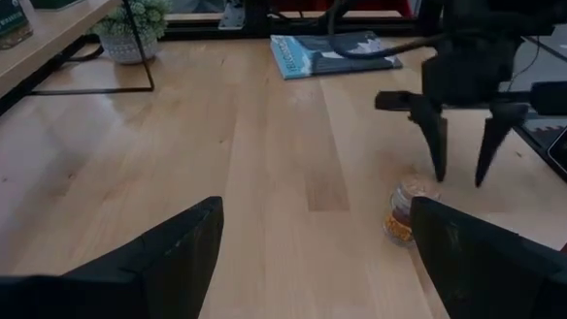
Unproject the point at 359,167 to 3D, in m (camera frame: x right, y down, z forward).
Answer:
(0.087, 0.009, 0.356)

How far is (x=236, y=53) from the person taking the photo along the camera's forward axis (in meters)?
0.601

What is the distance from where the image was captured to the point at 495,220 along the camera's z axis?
296 millimetres

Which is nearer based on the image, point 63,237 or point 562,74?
point 63,237

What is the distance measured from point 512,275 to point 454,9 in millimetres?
288

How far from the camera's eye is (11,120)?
0.439 meters

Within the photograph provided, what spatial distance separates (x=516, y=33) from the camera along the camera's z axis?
25.2 cm

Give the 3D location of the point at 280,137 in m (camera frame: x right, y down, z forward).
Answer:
(-0.004, -0.028, 0.401)

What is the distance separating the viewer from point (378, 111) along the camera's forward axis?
442mm

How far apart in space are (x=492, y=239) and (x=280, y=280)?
0.206 metres

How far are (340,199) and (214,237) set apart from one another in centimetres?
23.6

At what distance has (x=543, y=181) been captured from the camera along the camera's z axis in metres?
0.335

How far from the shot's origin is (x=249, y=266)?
0.265 m

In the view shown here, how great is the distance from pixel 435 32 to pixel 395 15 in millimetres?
141

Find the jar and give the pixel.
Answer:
(403,212)

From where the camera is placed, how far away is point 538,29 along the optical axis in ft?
0.819

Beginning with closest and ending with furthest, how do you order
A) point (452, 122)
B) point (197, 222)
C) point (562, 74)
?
point (197, 222), point (452, 122), point (562, 74)

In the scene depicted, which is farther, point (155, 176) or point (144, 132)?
point (144, 132)
